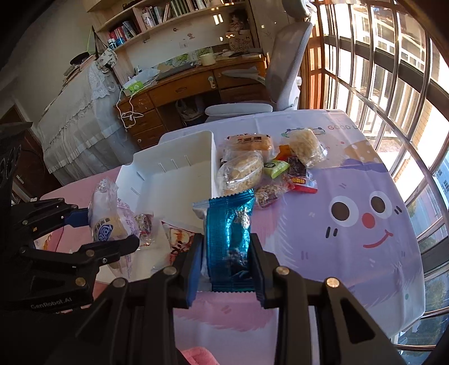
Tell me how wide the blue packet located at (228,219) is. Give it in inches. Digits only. 1.1
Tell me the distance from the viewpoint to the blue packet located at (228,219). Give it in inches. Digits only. 4.5
